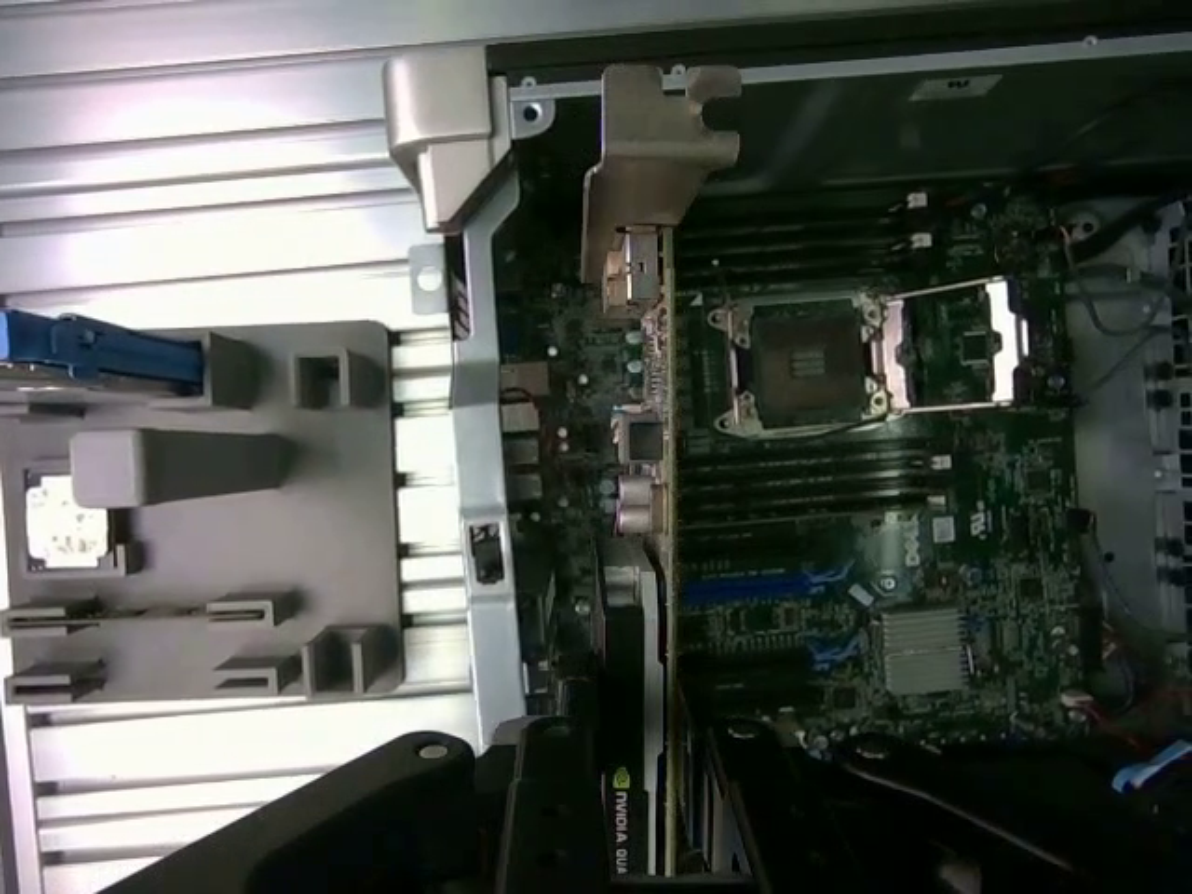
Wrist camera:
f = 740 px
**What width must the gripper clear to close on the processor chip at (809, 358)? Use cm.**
Looks like 5.9 centimetres.

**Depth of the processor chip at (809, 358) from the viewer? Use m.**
Close to 0.389 metres.

